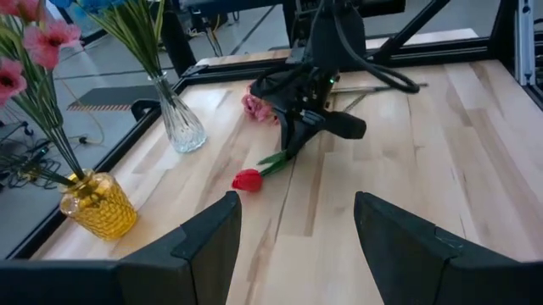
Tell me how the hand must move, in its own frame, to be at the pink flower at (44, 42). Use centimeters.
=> left 16.8 centimeters / up 6.4 centimeters / forward 10.4 centimeters
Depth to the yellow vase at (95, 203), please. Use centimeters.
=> 35.3 centimeters
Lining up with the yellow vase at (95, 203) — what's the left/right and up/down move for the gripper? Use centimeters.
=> left 24.2 centimeters / down 12.4 centimeters
